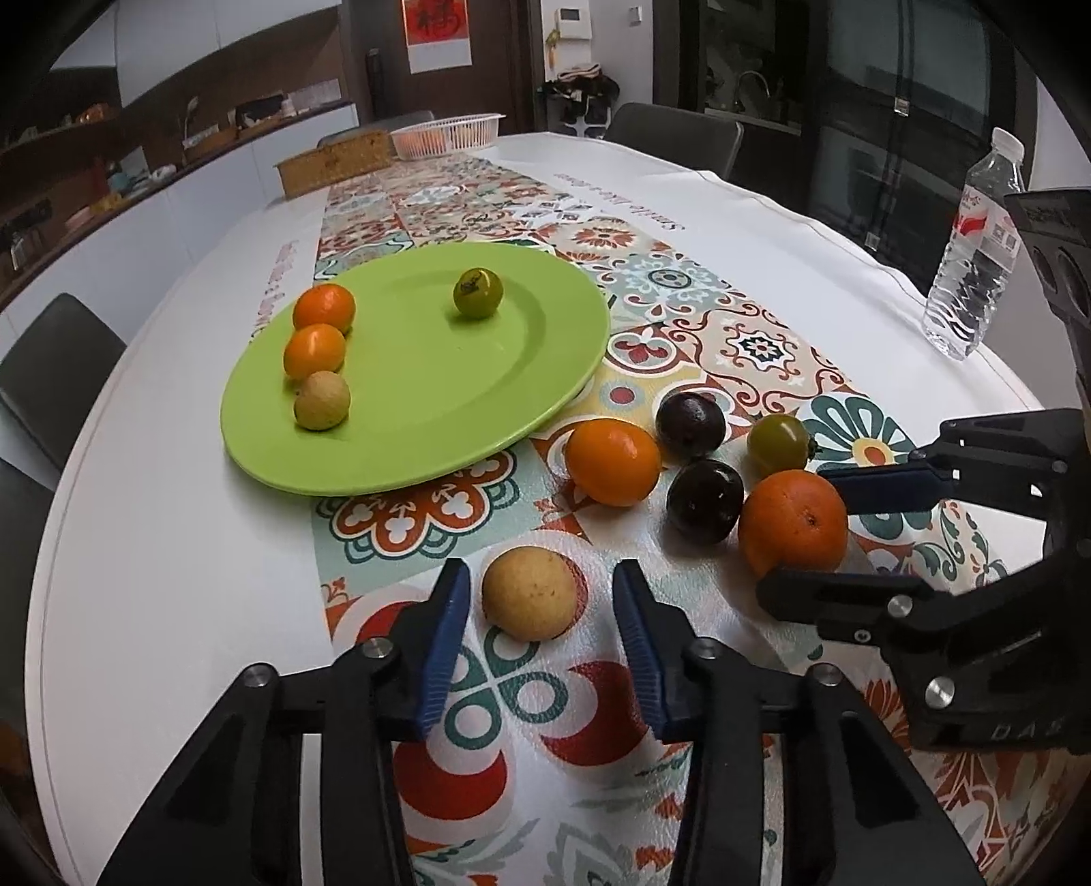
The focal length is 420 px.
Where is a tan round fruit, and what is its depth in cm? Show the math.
Pixel: (529, 593)
Edges: (532, 544), (536, 642)
Apparent size = √((536 - 532)² + (642 - 544)²) = 98 px
Physical size ≈ 2.9 cm
Depth = focal length × physical size / apparent size = 420 × 2.9 / 98 = 12.4 cm
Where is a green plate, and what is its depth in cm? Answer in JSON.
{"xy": [423, 416], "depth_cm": 18.4}
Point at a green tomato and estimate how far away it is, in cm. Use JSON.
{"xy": [779, 445], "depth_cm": 14.5}
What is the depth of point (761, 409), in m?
0.186
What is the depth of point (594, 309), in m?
0.206
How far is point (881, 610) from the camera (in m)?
0.075
